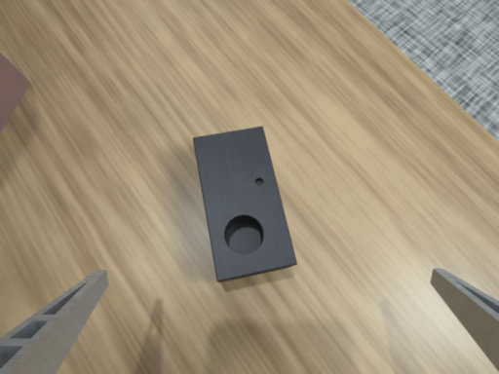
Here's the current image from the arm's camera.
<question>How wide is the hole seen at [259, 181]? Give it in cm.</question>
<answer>0.4 centimeters</answer>
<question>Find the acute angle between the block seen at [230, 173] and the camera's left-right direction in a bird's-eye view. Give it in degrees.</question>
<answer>78 deg</answer>
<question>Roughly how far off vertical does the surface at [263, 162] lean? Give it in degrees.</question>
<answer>90 deg</answer>
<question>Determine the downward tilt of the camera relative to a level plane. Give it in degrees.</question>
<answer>72 deg</answer>
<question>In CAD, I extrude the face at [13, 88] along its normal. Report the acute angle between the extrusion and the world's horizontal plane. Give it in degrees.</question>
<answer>0 deg</answer>
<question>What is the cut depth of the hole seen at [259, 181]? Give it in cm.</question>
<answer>0.4 centimeters</answer>
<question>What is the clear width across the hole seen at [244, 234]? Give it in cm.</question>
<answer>1.8 centimeters</answer>
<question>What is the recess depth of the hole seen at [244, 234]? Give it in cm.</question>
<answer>1.7 centimeters</answer>
